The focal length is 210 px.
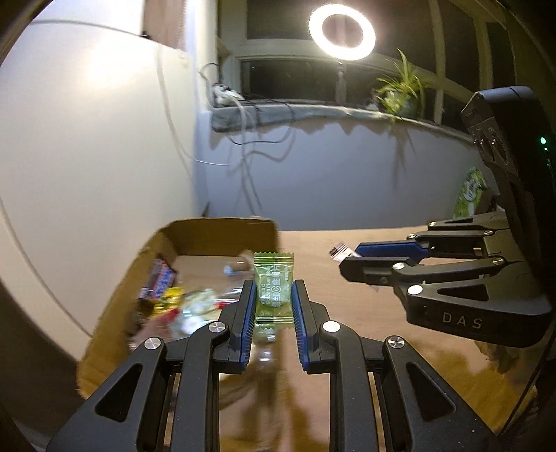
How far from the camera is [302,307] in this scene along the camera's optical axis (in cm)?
9.3

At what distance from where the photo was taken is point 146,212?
1.123 ft

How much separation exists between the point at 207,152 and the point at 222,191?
0.153 metres

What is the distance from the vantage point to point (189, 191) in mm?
569

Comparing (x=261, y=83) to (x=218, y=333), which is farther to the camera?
(x=261, y=83)

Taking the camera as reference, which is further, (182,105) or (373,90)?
(373,90)

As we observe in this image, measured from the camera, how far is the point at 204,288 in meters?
0.259

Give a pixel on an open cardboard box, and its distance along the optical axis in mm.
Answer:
(222, 233), 293 mm

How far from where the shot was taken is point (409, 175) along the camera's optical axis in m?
0.708

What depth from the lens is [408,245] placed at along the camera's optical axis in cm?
13.0

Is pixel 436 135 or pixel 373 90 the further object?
pixel 373 90

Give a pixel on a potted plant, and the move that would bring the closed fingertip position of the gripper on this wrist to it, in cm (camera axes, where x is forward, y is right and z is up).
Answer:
[399,88], offset (42.2, 45.8, 55.0)

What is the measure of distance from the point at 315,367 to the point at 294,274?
0.219m

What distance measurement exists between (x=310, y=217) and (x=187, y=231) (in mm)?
579

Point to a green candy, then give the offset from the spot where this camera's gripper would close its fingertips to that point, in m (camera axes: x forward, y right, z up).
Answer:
(273,288), offset (-0.010, 0.000, 0.001)

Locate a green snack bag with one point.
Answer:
(470,193)

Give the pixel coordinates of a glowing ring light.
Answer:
(342,33)

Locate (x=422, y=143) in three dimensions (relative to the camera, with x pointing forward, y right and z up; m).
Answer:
(0.630, 0.574, 0.336)

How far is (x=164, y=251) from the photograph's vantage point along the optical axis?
0.909 feet

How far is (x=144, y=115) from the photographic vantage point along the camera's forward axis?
30.3 centimetres

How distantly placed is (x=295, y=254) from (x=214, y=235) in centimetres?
12.1

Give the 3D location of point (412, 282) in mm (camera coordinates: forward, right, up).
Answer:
(91, 71, -27)
